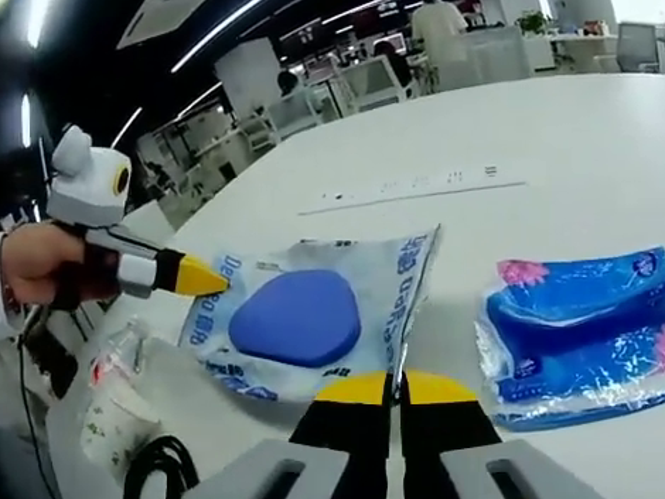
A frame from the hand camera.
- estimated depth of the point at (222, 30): 364 cm
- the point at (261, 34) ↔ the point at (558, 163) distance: 623 cm
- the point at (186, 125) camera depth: 495 cm
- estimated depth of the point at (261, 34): 463 cm
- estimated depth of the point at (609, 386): 9 cm
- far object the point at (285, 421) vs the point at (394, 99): the point at (394, 99)
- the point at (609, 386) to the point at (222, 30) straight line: 541 cm
